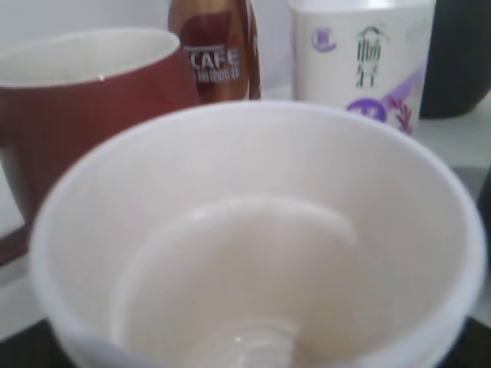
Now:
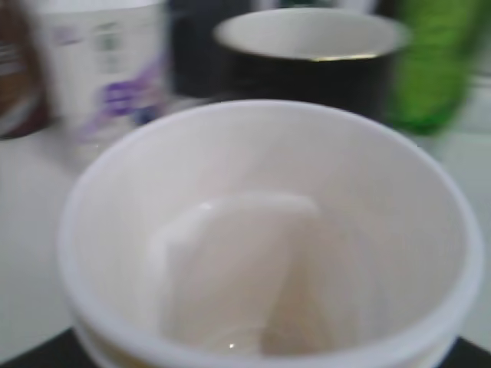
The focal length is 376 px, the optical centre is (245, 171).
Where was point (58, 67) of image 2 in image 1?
[304, 77]
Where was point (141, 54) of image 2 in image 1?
[404, 65]
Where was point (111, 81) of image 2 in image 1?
[363, 97]
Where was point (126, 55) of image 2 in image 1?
[386, 67]
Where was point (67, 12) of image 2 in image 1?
[334, 14]
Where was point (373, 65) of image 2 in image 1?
out of view
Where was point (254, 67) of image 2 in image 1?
out of view
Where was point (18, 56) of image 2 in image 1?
[239, 62]
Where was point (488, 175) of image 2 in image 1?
out of view
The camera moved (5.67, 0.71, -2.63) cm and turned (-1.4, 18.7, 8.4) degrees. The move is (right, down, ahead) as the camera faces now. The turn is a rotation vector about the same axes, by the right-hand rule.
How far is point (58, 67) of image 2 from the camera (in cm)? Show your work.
Match in image 1: (304, 77)
Lens distortion: small
With the camera's turn undone = (304, 77) rotated by (1.4, -18.7, -8.4) degrees = (165, 68)
Shift in x = 165 - 58 = 107 px
Pixels from centre = 165 - 245 = -80 px
Depth = (focal length * move right - pixels from centre * move ahead) / shift = (376 * 5.67 - (-80) * (-2.63)) / 107 = (2131.92 - 210.4) / 107 = 1921.52 / 107 = 18.0 cm
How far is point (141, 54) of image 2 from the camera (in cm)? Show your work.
Match in image 1: (404, 65)
Lens distortion: small
With the camera's turn undone = (404, 65) rotated by (1.4, -18.7, -8.4) degrees = (258, 51)
Shift in x = 258 - 141 = 117 px
Pixels from centre = 258 - 245 = 13 px
Depth = (focal length * move right - pixels from centre * move ahead) / shift = (376 * 5.67 - 13 * (-2.63)) / 117 = (2131.92 - (-34.19)) / 117 = 2166.11 / 117 = 18.5 cm
